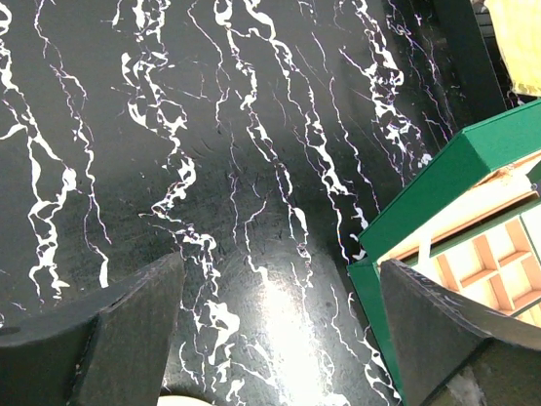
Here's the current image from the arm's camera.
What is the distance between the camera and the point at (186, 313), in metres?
around 0.356 m

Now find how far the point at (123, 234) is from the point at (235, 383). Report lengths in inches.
around 6.9 in

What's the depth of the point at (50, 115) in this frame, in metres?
around 0.365 m

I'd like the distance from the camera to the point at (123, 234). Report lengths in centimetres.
around 35.8 cm

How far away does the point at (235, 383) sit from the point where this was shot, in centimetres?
around 35.3 cm

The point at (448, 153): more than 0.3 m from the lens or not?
no

